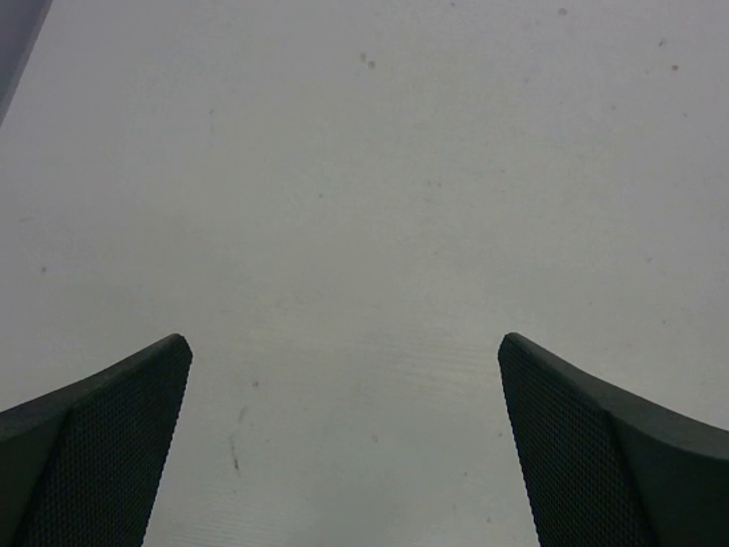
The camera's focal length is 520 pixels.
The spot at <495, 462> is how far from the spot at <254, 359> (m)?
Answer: roughly 0.184 m
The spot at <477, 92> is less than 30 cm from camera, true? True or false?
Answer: false
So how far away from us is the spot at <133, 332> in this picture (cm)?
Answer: roughly 38.2 cm
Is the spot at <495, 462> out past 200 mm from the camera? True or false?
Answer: true
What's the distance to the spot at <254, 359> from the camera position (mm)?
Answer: roughly 373 mm
